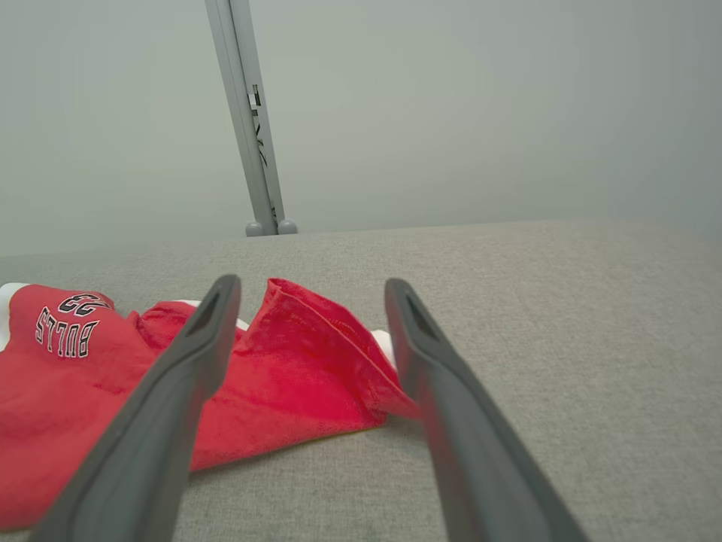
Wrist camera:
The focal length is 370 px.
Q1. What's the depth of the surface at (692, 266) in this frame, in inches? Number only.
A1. 13.8

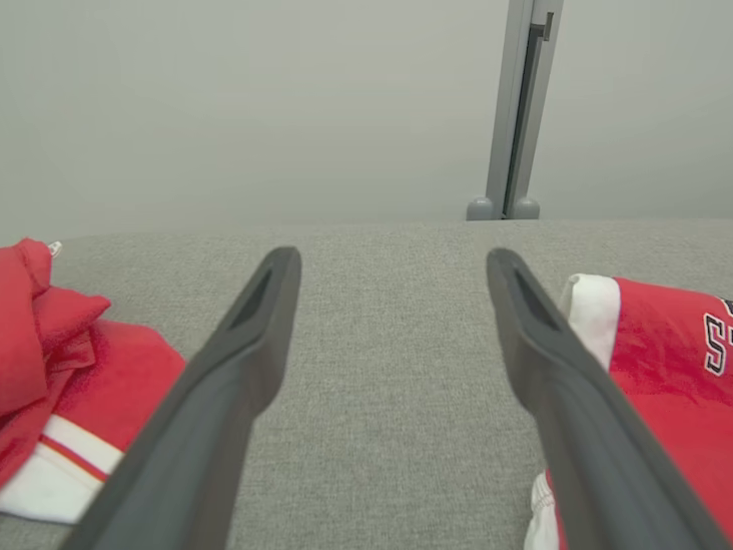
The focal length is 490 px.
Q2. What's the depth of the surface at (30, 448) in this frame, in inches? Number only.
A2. 8.9

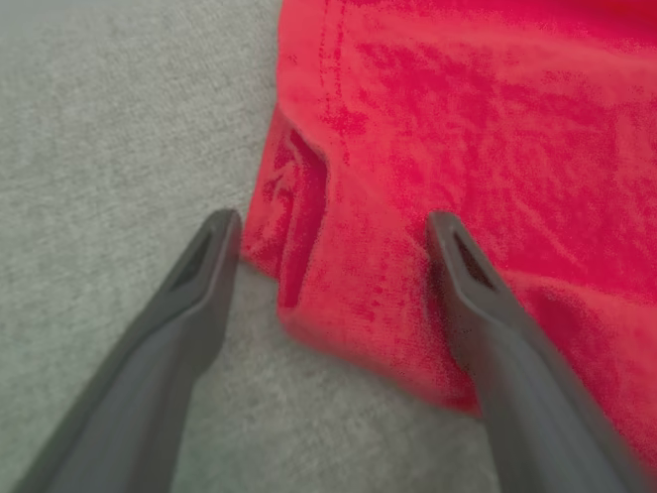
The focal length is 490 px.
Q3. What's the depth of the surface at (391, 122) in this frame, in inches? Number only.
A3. 4.7

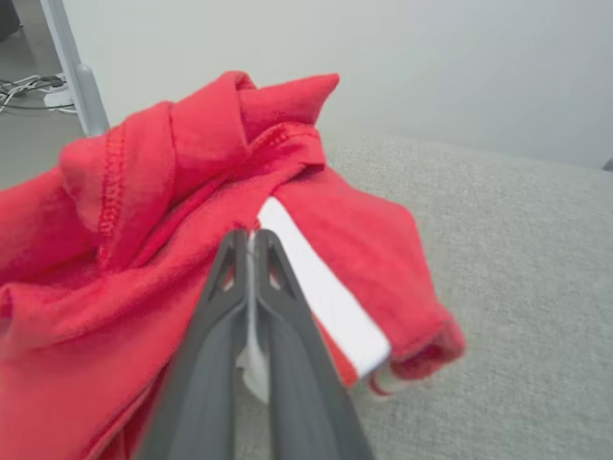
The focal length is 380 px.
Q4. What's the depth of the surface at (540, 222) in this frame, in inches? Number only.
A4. 9.6

